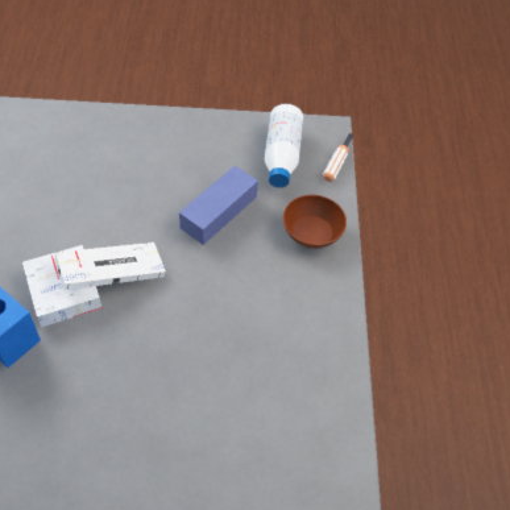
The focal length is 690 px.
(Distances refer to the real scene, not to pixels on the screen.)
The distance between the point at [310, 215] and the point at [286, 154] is 9.4 centimetres.
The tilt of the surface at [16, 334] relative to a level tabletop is 90°.
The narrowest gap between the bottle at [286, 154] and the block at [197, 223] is 1.9 centimetres.
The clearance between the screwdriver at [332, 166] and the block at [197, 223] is 10.4 centimetres.
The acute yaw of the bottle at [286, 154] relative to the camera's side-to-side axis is 84°.
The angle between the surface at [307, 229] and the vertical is 90°.
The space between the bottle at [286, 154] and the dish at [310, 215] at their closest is 3.3 centimetres.
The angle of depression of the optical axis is 55°.
